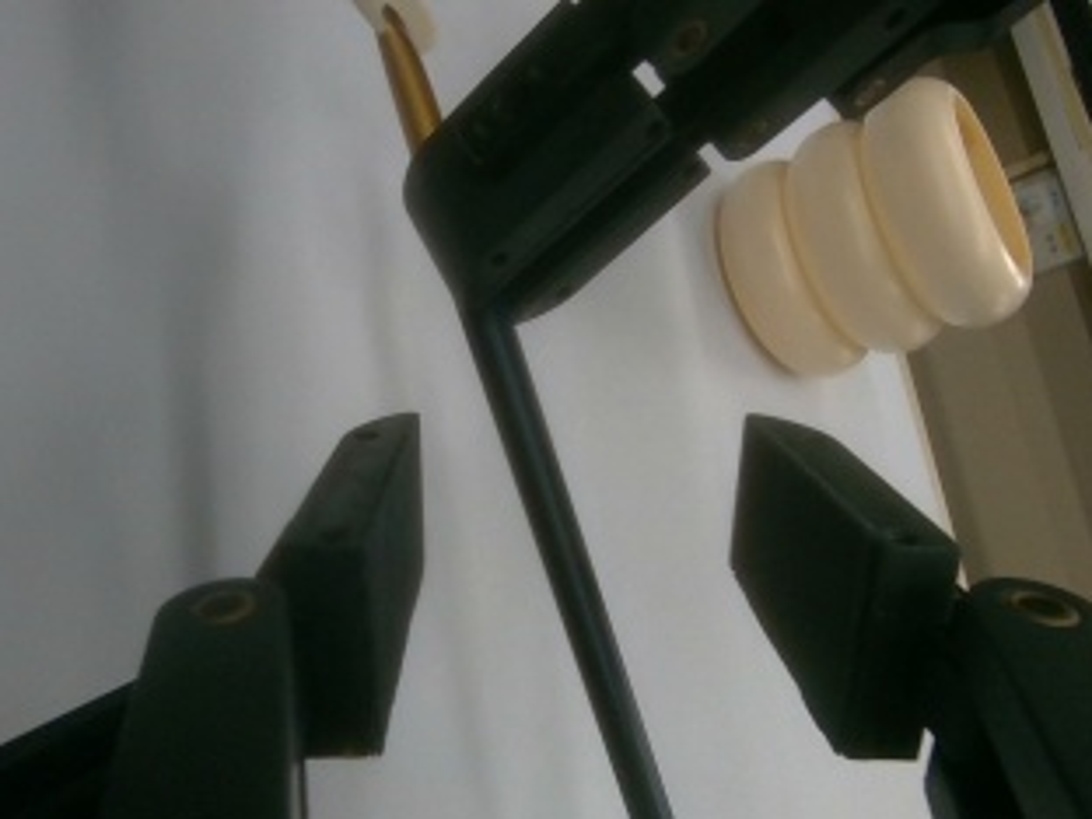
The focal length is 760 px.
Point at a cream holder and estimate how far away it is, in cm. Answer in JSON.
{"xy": [873, 253], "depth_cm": 28.5}
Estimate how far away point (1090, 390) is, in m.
1.277
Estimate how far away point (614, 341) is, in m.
0.256
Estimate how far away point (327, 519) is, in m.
0.073
